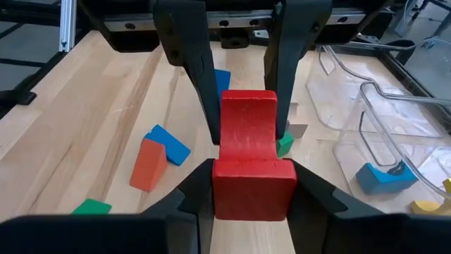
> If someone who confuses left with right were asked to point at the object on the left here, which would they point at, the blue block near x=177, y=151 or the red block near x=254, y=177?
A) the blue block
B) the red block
B
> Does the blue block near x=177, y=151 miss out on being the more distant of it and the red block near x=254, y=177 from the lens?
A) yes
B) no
B
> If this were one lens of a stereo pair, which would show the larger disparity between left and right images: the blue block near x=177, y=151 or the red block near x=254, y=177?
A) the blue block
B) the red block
B
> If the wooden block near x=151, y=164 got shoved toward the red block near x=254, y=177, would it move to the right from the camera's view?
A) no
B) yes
B
